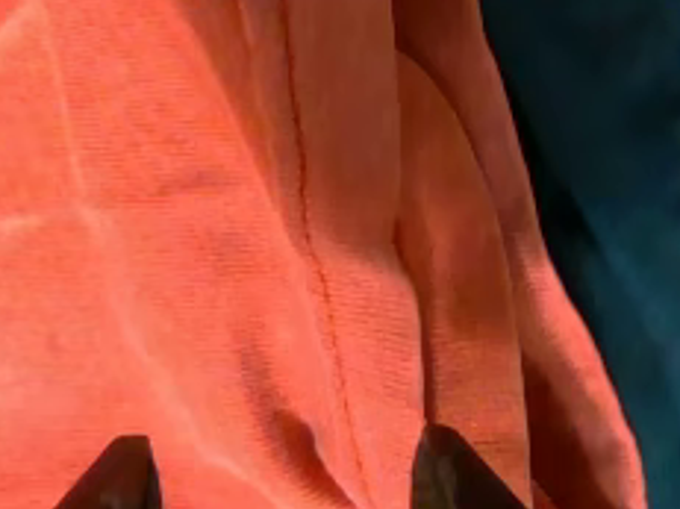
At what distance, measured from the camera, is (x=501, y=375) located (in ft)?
0.416

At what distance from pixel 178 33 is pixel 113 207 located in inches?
1.19

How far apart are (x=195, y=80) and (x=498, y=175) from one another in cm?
4.1

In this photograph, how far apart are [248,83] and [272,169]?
0.43 inches

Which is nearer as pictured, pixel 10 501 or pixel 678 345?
pixel 678 345

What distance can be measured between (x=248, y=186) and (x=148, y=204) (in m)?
0.016

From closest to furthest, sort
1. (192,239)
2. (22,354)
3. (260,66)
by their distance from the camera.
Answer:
1. (260,66)
2. (192,239)
3. (22,354)

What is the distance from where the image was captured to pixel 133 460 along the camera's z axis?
3.47 inches

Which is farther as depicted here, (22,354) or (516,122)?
(22,354)

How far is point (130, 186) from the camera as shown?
0.131 m

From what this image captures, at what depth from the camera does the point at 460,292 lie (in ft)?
0.405

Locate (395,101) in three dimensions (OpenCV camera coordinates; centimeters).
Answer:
(0.7, -1.9, 11.5)

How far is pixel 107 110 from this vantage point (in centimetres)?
12.6

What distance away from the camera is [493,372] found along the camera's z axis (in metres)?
0.127

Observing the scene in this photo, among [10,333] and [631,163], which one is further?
[10,333]

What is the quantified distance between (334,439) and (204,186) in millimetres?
39

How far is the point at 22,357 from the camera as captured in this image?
0.153 meters

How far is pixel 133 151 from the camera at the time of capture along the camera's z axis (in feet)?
0.421

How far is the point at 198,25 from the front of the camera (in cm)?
11.2

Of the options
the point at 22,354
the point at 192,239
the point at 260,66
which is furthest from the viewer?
the point at 22,354

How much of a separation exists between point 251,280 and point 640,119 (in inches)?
2.18

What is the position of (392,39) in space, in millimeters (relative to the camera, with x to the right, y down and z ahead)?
(7, -27, 119)

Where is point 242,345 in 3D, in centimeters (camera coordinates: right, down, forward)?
(-1.4, 1.3, 13.6)
